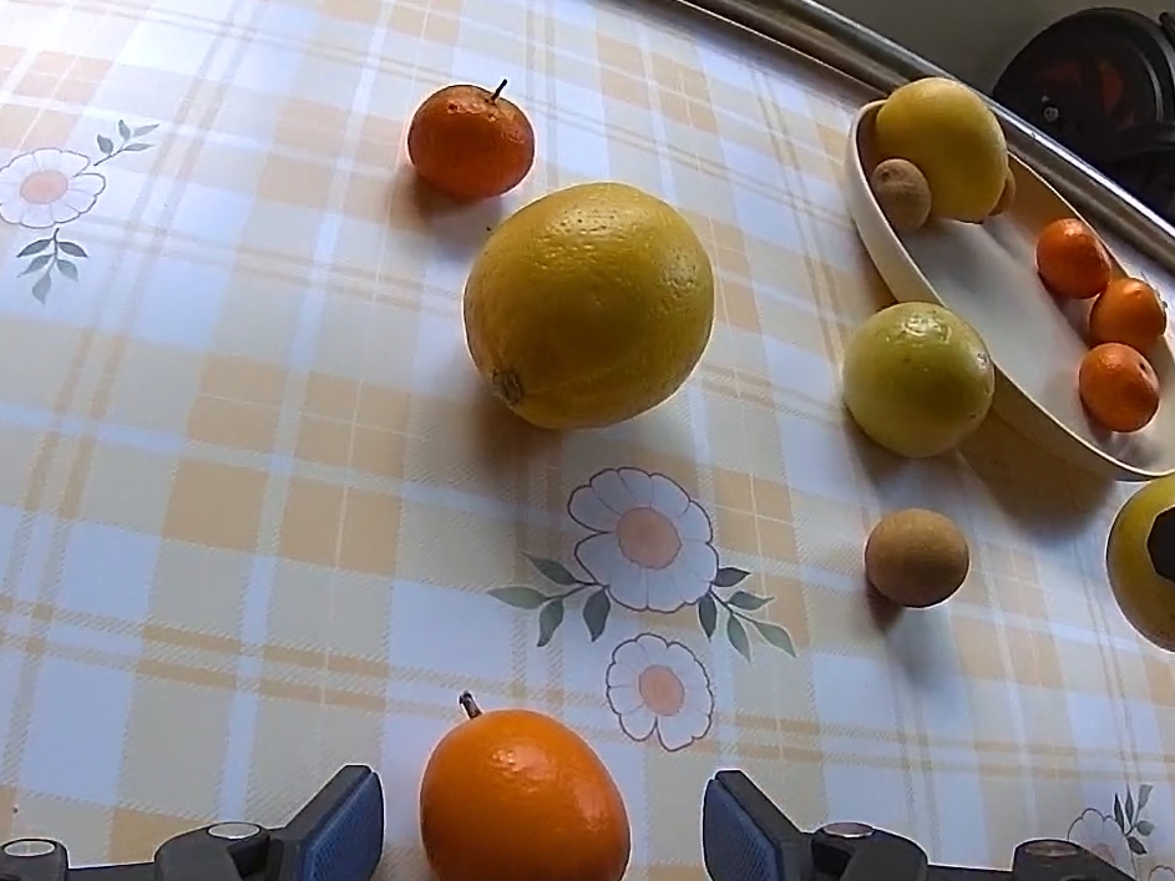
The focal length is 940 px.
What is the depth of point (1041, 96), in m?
1.16
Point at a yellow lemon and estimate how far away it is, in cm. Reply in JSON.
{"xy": [585, 308], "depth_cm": 18.7}
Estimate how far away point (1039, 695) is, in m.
0.25
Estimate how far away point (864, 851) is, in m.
0.10
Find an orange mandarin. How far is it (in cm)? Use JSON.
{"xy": [522, 820], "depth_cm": 13.7}
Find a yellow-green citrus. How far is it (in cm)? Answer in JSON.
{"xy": [920, 379], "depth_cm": 24.6}
